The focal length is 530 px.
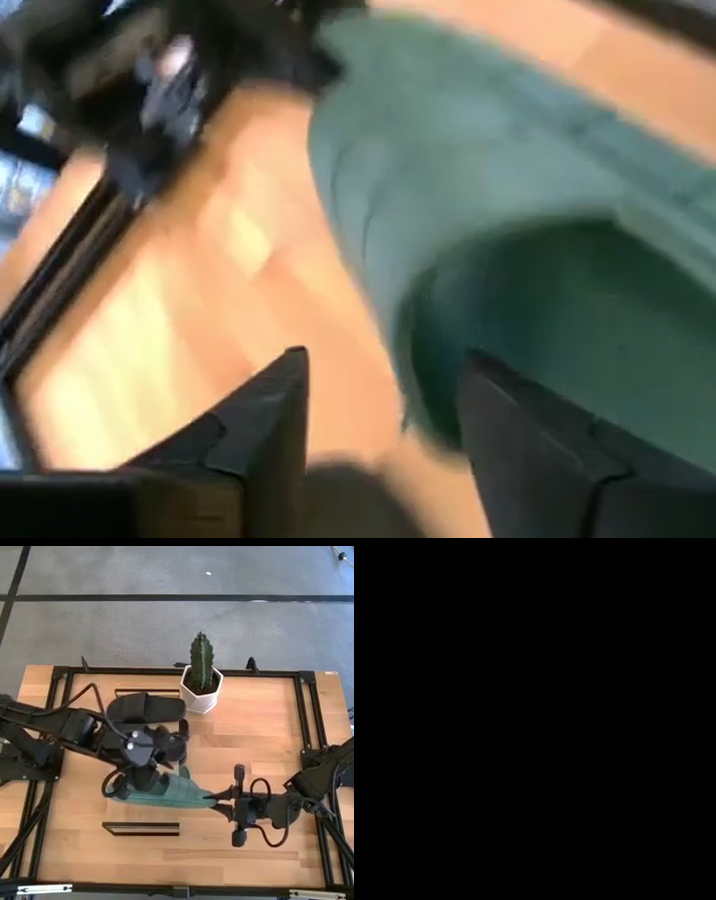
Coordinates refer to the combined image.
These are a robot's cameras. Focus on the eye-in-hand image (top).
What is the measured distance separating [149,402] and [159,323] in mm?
84

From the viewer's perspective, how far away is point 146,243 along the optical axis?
0.600 meters

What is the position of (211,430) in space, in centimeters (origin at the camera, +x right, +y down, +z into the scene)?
(-2.0, 2.2, 6.9)

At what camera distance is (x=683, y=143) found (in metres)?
0.369

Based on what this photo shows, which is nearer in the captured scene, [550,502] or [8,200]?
[550,502]

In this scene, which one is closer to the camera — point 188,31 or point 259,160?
point 188,31

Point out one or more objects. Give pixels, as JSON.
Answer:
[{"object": "green strap", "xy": [591, 274]}]

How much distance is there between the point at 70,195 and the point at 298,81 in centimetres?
61.1

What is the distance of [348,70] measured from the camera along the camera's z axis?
0.562 ft

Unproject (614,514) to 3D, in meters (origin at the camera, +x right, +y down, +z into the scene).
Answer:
(0.025, 0.024, 0.052)

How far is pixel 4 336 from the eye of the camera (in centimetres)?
67.3

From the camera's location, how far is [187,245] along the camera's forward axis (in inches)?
22.37

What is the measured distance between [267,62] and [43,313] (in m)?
0.601

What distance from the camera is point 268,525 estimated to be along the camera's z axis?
0.204 feet

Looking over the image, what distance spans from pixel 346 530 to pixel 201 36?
0.712ft

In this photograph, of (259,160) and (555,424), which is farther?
(259,160)

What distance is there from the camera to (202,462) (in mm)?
60

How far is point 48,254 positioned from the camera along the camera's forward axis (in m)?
0.667
